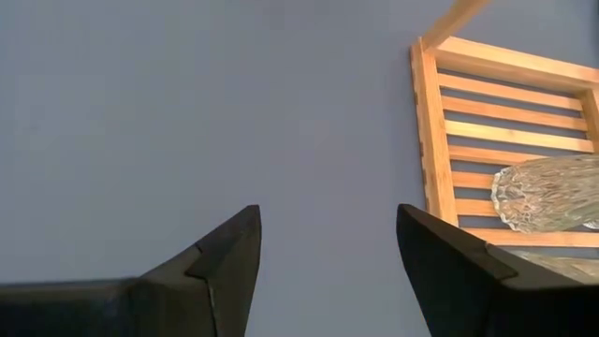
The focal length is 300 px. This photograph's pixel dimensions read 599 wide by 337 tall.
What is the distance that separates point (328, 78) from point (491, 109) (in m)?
0.19

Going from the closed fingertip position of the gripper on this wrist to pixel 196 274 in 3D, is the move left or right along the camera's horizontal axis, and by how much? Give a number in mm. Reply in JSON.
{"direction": "left", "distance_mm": 31}

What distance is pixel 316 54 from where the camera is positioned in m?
0.29

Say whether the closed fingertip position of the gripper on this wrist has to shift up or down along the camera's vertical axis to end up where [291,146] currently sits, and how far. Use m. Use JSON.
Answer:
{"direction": "up", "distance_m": 0.038}

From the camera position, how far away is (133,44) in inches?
9.69

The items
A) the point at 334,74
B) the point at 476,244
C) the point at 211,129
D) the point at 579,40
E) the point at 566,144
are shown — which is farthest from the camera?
the point at 579,40

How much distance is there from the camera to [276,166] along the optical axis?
0.822ft

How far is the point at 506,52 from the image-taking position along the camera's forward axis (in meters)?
0.32

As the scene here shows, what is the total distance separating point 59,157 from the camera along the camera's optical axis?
0.21 meters

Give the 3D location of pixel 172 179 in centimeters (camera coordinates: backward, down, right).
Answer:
(-22.6, 0.7, -9.3)

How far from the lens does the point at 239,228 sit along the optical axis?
83mm

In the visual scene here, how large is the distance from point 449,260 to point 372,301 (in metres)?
0.19

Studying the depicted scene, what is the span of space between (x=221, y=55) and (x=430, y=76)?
200 mm

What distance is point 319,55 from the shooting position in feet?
0.96

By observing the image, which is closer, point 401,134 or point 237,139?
point 237,139

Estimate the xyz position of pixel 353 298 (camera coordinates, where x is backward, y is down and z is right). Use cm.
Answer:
(-23.8, 10.1, 4.3)

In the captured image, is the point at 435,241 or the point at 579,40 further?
the point at 579,40

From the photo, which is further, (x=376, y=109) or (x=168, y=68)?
(x=376, y=109)

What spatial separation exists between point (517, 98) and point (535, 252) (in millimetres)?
169

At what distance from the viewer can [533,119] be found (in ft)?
1.12

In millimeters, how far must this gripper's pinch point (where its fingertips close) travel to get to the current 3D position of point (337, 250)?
145

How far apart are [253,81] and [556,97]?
36.3 centimetres

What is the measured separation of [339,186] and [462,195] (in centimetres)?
12.5

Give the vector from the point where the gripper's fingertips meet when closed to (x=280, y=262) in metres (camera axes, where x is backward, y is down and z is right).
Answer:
(-0.121, 0.052, -0.024)

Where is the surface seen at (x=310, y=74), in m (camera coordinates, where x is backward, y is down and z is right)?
(-0.283, -0.088, 0.011)

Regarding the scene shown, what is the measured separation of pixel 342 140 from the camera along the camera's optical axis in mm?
273

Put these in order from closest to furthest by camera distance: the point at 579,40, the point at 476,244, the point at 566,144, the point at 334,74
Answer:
1. the point at 476,244
2. the point at 334,74
3. the point at 566,144
4. the point at 579,40
